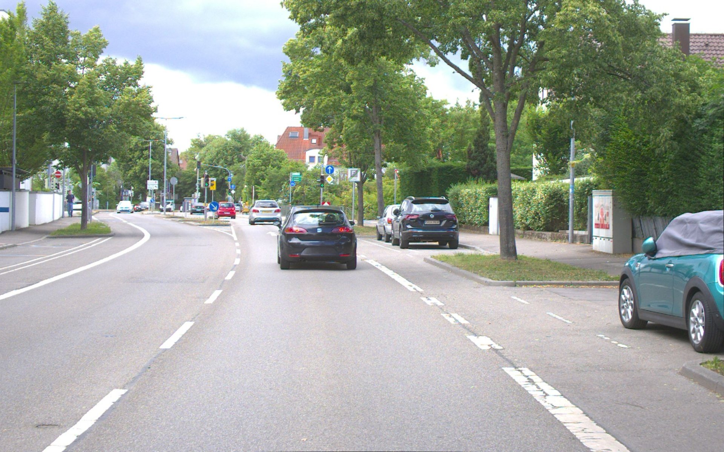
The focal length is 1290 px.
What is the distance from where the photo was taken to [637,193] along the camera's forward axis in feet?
103

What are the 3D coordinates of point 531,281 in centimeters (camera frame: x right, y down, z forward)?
(309, 106, 2314)

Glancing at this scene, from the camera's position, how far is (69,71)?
175 feet

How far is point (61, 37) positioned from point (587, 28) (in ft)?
113

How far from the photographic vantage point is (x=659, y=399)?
10.1 metres

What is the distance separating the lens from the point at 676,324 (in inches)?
556

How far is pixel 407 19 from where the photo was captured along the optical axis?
2808 centimetres

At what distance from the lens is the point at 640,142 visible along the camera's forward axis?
102 ft

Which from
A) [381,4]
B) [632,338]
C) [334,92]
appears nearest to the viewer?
[632,338]

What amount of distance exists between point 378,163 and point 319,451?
54.1 meters

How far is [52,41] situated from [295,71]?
10.7m

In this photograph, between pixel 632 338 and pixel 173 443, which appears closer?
pixel 173 443

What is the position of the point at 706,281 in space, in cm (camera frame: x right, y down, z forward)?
(347, 59, 1294)

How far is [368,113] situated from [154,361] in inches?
1528

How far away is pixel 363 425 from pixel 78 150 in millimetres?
46015

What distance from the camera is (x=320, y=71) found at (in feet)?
167

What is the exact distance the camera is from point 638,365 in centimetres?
1207

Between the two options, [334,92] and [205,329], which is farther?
[334,92]

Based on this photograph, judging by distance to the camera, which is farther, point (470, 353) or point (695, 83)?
point (695, 83)

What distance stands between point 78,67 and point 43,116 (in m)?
2.54

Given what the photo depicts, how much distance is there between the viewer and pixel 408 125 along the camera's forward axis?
54.2 m

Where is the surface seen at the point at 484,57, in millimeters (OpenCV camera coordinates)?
(2814, -3672, 29042)

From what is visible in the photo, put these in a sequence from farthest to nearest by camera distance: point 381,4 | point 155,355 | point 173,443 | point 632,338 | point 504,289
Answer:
point 381,4, point 504,289, point 632,338, point 155,355, point 173,443
